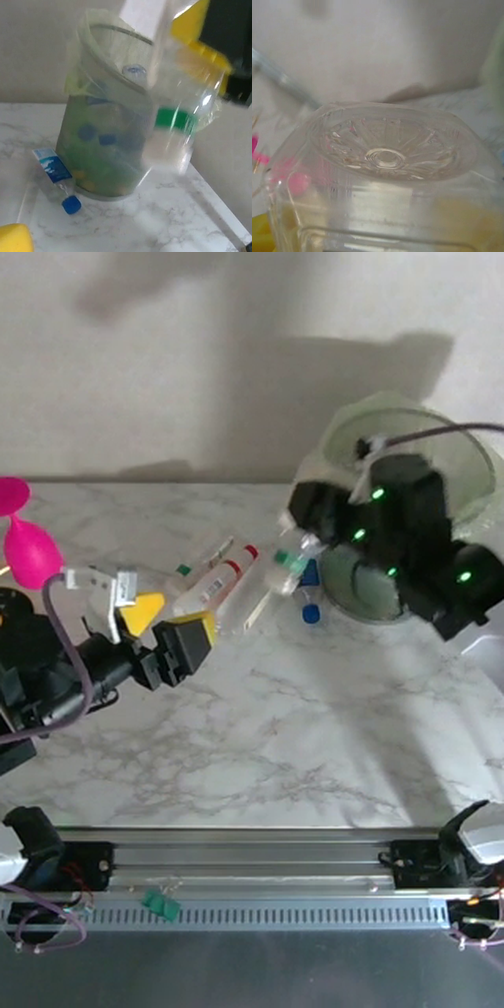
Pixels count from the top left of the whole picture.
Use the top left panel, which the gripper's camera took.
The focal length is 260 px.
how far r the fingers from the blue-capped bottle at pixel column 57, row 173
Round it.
approximately 44 cm

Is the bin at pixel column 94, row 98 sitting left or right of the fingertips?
left

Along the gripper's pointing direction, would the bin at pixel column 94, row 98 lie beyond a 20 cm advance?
yes

